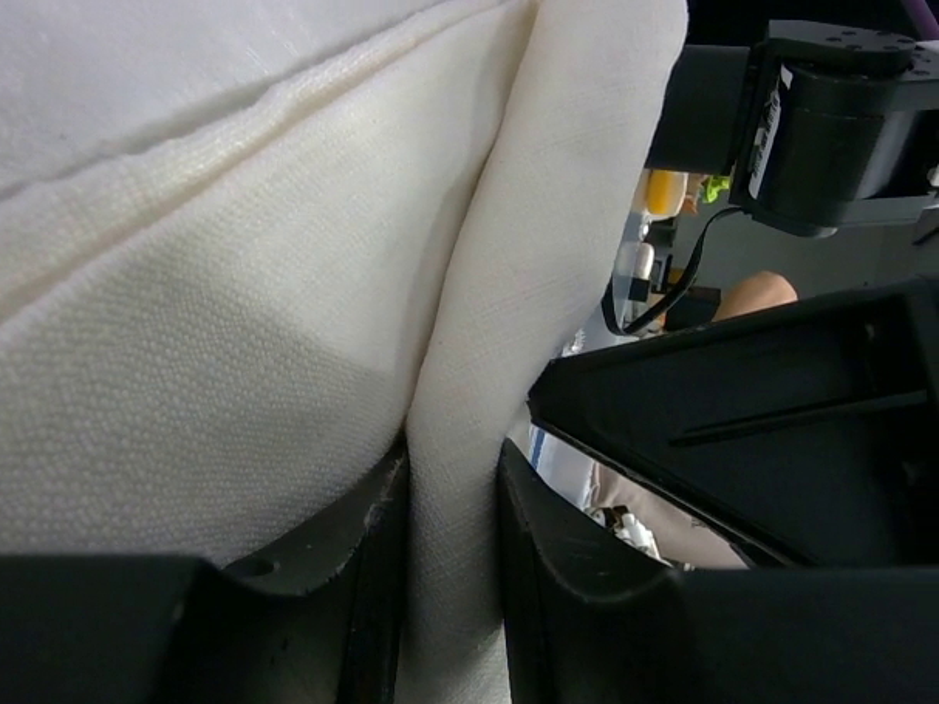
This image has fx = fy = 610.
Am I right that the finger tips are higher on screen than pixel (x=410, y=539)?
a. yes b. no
a
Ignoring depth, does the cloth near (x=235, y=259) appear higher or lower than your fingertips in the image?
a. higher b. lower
a
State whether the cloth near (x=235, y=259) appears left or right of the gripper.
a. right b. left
b
